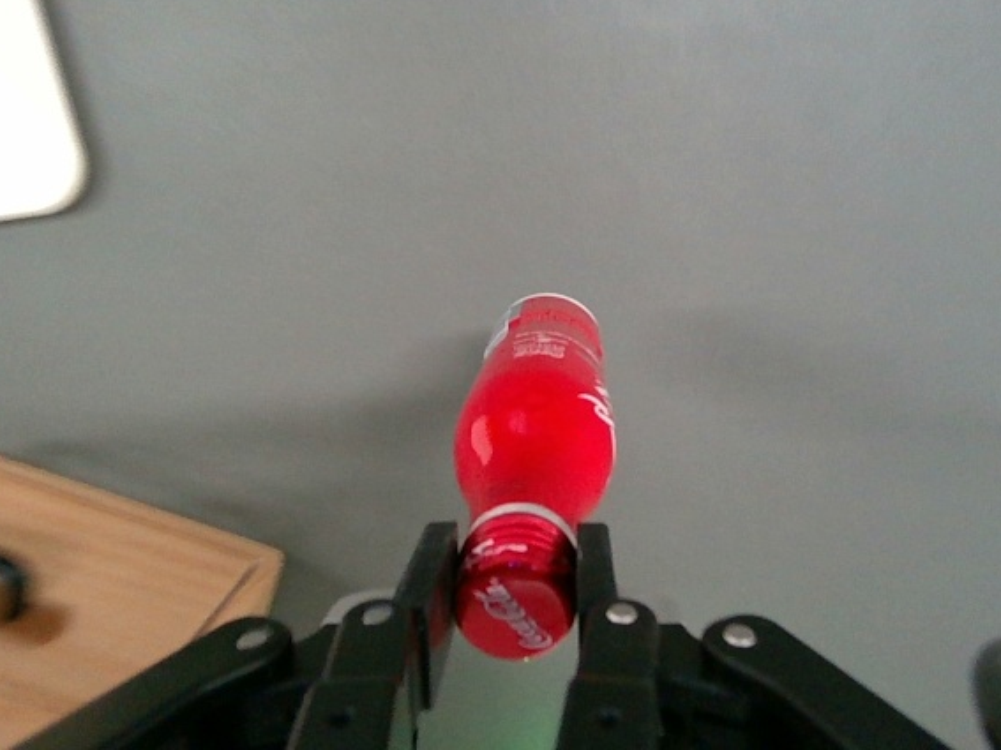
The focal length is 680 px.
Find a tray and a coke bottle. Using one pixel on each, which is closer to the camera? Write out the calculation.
Tray: pixel (16, 97), depth ~ 40.4 cm
Coke bottle: pixel (539, 419), depth ~ 17.9 cm
Depths: 17.9 < 40.4
Closer: coke bottle
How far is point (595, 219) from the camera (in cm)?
42.5
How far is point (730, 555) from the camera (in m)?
0.493
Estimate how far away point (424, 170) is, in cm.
42.1
